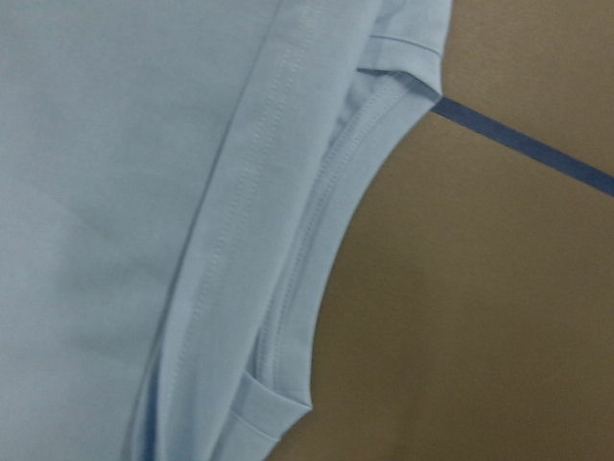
camera distance: the spot at (x=452, y=289) less than the spot at (x=4, y=198)? No.
Which of these two is further from the camera: the spot at (x=215, y=200), the spot at (x=544, y=89)? spot at (x=544, y=89)
Please compute the straight-line distance between the spot at (x=452, y=289) and the spot at (x=215, y=200). [inches] Digits only. 4.8
Please report the distance between the lens and the spot at (x=410, y=409). [inches] Digits only. 8.2
Quick one: depth of the spot at (x=350, y=28) (inches)? Digits only. 8.4
Estimate how far the spot at (x=4, y=198) lies from the spot at (x=480, y=336) in the physical scene. [inches] Digits only. 8.8
Checking: how far is the spot at (x=480, y=336) from my camera right now (inches)? Digits only. 8.5
